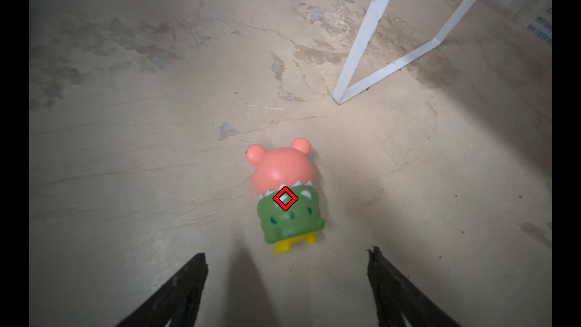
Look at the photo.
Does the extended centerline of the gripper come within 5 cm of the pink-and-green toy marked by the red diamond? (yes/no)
yes
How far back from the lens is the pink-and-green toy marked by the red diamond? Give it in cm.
10.4 cm
